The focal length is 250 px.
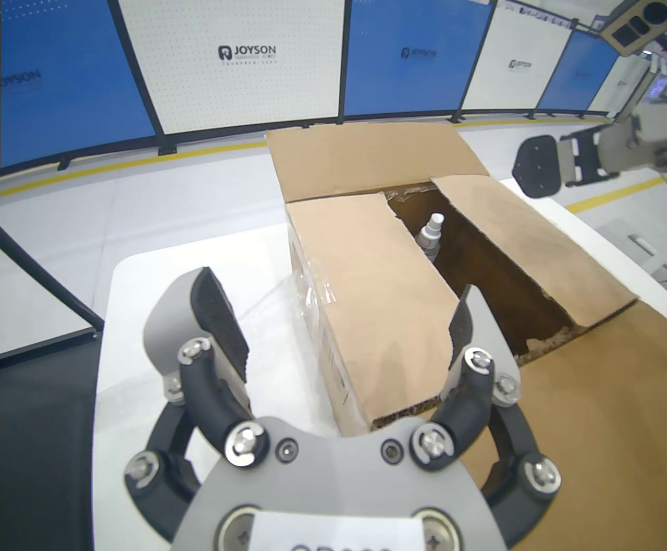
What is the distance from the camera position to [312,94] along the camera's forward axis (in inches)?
81.50

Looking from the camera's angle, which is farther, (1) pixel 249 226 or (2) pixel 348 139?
(1) pixel 249 226

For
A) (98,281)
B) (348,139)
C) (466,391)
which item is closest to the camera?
(466,391)

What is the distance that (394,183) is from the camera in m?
0.312

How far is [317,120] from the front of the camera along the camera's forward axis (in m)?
2.253

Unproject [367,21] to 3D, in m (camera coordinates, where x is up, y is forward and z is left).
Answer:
(1.974, 1.810, -0.206)

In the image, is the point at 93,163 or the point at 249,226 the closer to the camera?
the point at 249,226

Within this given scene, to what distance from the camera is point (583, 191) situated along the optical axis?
2057 millimetres

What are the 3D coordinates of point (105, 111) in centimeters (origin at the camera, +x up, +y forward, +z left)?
(112.2, 157.0, 161.2)

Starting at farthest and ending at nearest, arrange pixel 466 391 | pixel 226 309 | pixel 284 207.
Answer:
1. pixel 284 207
2. pixel 226 309
3. pixel 466 391

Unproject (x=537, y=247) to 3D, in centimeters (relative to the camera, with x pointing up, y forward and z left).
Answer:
(3.0, 25.5, -20.8)

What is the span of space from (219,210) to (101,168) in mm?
1080

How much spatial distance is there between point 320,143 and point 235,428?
13.42 inches

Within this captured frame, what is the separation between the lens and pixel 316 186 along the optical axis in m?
0.292

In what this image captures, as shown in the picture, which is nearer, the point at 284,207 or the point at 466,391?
the point at 466,391

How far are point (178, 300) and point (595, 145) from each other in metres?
0.328

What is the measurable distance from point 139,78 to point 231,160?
74.1 centimetres

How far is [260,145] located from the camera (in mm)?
2083

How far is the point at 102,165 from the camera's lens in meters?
1.734

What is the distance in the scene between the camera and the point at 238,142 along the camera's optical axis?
81.94 inches

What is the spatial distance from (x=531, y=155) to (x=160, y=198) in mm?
1918

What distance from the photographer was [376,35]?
1.913 meters

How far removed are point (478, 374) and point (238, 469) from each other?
7.5cm
